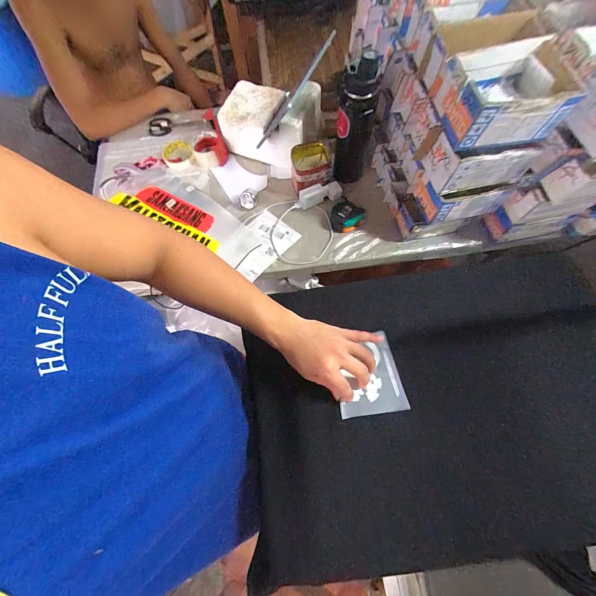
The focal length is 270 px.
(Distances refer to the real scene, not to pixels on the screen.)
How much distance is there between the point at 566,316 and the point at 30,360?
2.232 feet

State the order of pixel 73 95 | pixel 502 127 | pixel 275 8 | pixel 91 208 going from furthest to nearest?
1. pixel 275 8
2. pixel 73 95
3. pixel 502 127
4. pixel 91 208

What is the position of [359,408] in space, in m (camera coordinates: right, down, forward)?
(0.096, 0.171, 0.419)

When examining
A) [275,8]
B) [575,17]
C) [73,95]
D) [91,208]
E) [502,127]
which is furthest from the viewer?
[275,8]

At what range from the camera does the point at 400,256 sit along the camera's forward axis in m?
0.689

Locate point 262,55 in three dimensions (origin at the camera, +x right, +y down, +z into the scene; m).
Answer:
(-0.230, -1.583, 1.766)

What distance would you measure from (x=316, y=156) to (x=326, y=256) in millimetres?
281

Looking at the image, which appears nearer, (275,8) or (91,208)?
(91,208)

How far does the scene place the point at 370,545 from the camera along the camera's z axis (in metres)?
0.400

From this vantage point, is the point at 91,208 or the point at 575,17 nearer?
the point at 91,208

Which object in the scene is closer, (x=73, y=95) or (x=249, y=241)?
(x=249, y=241)

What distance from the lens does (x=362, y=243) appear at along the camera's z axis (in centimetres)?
68.4

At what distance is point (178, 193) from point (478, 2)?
2.464 ft

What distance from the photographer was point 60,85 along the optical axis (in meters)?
0.789

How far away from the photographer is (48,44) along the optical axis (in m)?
0.730

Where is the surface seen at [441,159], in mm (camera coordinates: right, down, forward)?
(265, -255, 499)

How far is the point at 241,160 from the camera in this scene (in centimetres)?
83.5

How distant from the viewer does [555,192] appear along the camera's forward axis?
498 mm

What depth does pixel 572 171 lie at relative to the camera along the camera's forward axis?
0.468 meters

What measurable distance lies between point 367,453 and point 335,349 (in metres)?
0.225

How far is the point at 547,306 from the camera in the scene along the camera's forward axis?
46.2 cm

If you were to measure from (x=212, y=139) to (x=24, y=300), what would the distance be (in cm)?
80.6

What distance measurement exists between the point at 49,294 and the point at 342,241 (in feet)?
1.952
